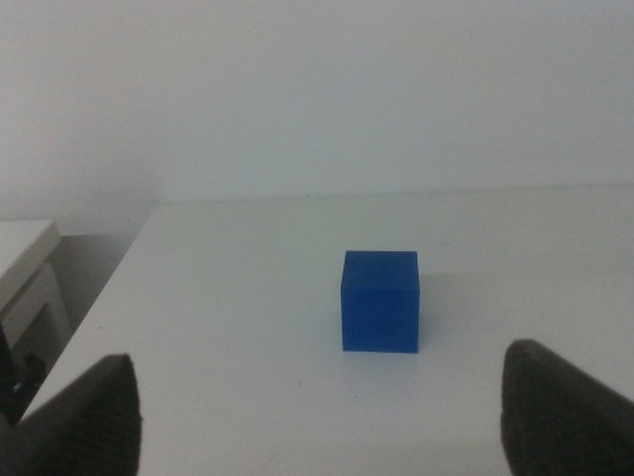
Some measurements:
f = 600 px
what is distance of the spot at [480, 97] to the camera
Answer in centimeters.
Estimated at 59.8 centimeters.
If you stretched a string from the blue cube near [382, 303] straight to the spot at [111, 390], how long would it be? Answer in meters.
I'd say 0.297 meters.
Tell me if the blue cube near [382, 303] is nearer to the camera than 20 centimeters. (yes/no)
No.
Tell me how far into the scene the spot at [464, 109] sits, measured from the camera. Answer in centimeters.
The depth is 60.4 centimeters.
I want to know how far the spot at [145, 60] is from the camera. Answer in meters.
It's about 0.591 meters away.
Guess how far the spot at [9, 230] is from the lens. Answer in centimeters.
The spot at [9, 230] sits about 61.3 centimeters away.
